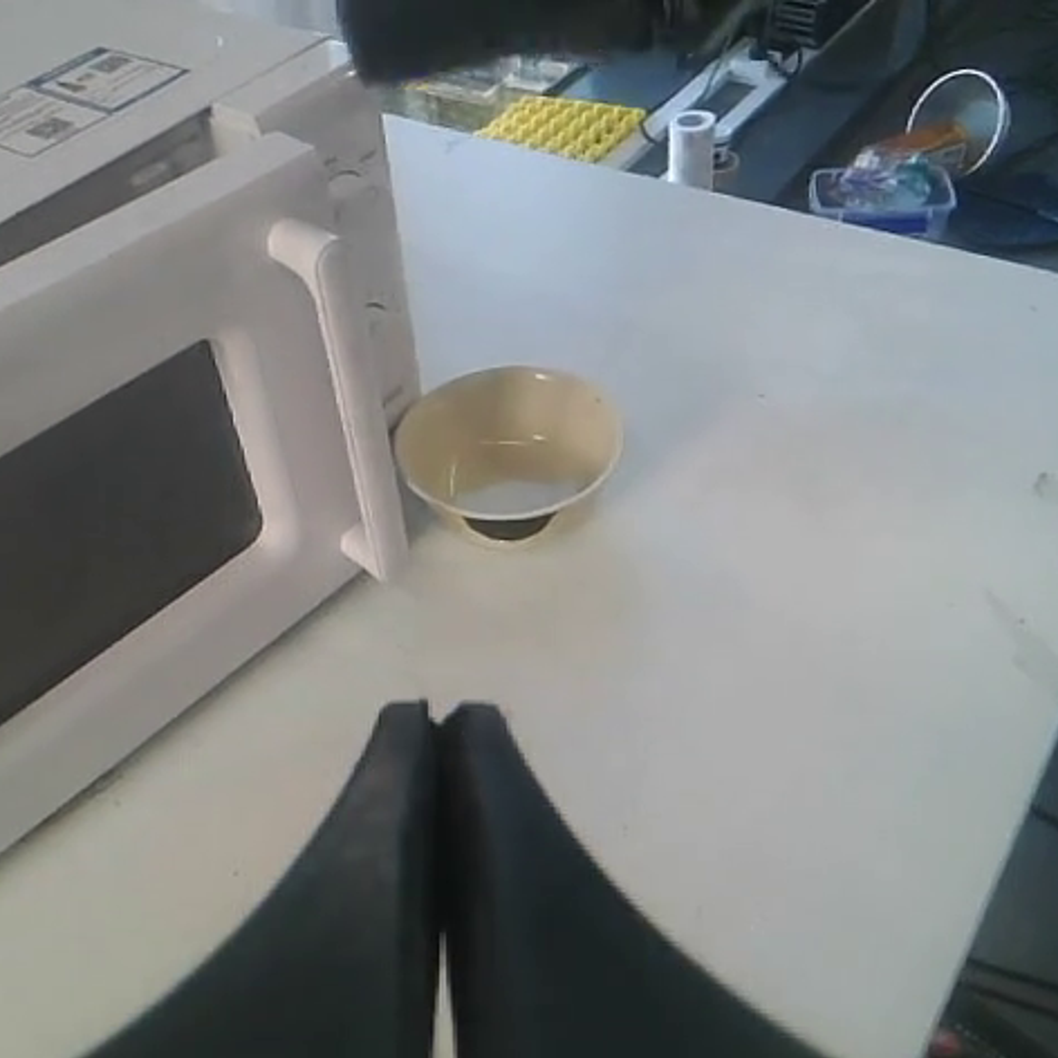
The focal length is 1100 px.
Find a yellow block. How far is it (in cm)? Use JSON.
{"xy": [563, 124], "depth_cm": 278.0}
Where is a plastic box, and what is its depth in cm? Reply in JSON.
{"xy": [888, 189], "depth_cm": 231.6}
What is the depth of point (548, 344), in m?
0.78
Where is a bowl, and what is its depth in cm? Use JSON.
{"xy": [507, 449], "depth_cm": 66.7}
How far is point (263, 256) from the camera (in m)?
0.45
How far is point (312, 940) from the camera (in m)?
0.07
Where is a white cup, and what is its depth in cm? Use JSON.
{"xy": [691, 146], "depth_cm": 209.1}
